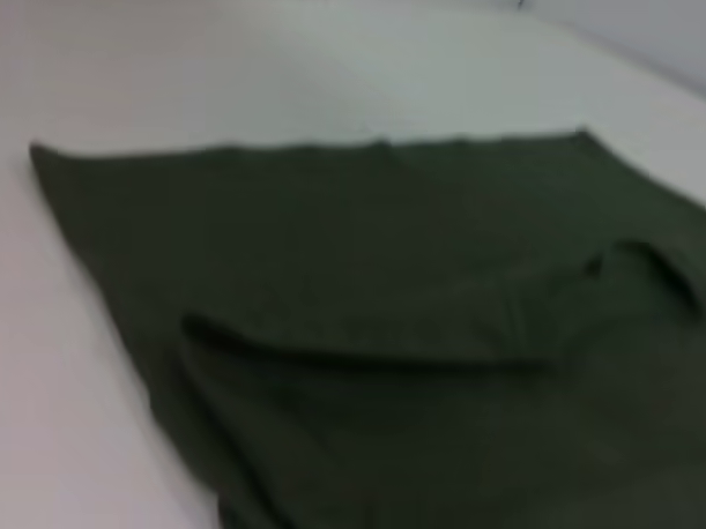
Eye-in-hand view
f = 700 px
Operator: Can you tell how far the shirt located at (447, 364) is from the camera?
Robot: 14.3 inches
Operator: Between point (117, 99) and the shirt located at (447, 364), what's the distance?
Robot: 13.6 inches
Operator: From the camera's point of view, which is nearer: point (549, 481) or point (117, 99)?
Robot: Point (549, 481)
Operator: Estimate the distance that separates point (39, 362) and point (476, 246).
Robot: 11.1 inches
